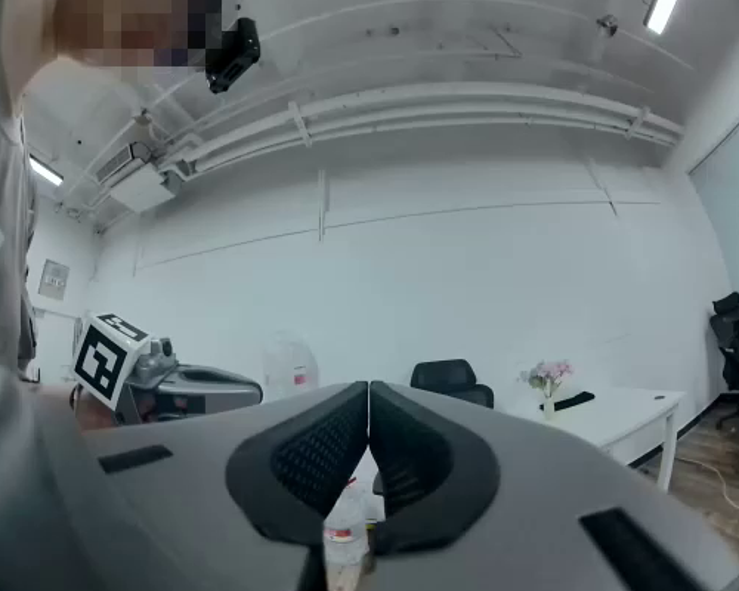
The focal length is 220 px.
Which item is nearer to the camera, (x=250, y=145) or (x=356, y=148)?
(x=250, y=145)

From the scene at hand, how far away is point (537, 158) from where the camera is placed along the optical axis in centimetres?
144.5

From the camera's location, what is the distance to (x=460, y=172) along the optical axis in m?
1.53

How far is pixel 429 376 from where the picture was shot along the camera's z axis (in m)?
1.21

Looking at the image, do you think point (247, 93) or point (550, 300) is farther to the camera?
point (247, 93)

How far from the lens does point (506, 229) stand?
136.4 cm

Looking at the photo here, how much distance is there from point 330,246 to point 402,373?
986 mm

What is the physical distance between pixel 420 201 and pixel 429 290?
0.67 m

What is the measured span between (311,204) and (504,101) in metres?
1.66

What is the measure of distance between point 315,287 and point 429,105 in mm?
1503

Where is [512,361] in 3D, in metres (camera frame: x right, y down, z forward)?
(0.850, 0.407, 1.190)

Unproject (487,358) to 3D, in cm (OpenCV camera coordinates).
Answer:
(69.4, 38.2, 122.4)

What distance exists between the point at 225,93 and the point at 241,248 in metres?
1.47

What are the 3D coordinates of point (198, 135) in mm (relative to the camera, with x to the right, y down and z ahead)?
(-1705, -1546, 1572)

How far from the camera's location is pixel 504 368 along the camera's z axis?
119.1 cm

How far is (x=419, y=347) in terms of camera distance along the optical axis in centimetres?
131.2

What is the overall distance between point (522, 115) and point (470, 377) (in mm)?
1852

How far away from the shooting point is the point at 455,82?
1.01 metres

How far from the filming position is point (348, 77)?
4.531ft

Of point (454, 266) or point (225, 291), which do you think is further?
point (225, 291)

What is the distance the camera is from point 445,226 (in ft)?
4.74
